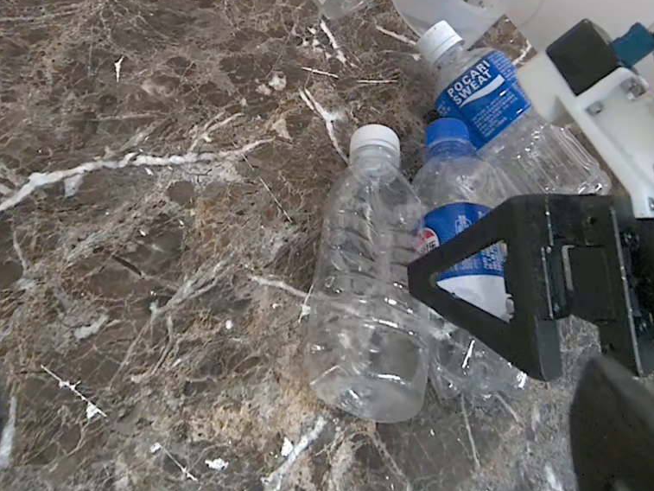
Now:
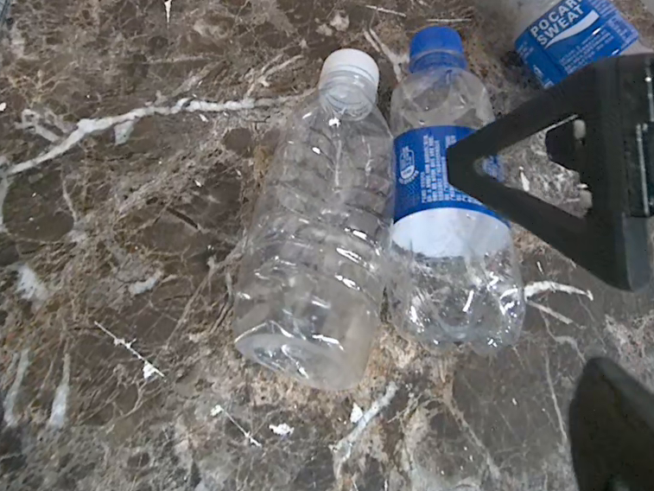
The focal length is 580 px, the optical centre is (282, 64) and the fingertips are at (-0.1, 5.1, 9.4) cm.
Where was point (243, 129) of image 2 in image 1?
[186, 181]
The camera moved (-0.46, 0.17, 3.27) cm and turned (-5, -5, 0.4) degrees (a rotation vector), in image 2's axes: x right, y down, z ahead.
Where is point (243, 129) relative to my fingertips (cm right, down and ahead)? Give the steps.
In image 1: (186, 181)
Lens distortion: small
With the camera's turn undone = (186, 181) rotated by (5, 5, -0.4) degrees = (239, 129)
Disparity in x = 239 - 243 = -4 px, too small to triangulate
Depth ≈ 30.7 cm
Right of the camera ≈ -2.1 cm
Down from the camera ≈ 3.2 cm
From the fingertips = (right, down, depth) - fingertips = (-2.1, 3.2, 30.7) - (-0.1, 5.1, 9.4) = (-2.0, -1.9, 21.3) cm
Between the fingers? no
